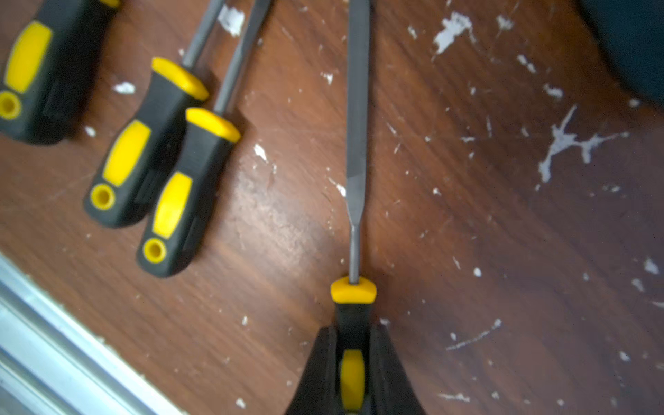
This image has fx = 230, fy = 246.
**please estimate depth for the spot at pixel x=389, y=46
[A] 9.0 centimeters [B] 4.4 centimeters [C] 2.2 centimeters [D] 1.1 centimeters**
A

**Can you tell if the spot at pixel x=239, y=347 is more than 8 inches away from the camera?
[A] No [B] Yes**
A

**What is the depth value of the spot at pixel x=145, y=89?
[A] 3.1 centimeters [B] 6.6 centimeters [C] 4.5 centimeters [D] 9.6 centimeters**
D

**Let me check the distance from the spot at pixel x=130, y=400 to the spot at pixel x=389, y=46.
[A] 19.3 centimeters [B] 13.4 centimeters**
A

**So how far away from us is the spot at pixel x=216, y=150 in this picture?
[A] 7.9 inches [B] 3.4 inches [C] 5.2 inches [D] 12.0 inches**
B

